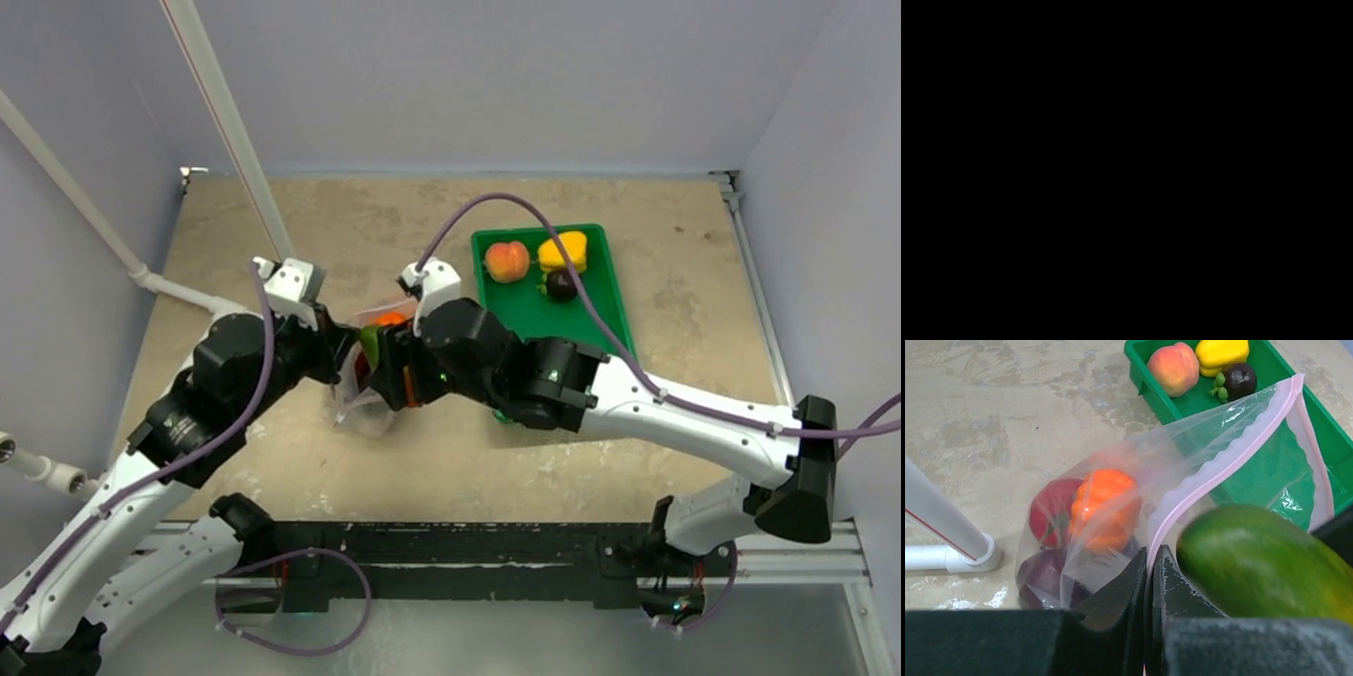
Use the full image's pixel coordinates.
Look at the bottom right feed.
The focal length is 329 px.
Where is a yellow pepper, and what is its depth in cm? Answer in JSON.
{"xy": [1221, 346], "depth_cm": 52.1}
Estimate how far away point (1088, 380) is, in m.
0.502
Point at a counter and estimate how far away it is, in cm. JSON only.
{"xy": [997, 401], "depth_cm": 44.7}
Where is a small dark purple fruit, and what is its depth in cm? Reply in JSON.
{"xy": [1240, 380], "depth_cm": 50.6}
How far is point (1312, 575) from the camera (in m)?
0.128
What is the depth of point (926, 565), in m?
0.329
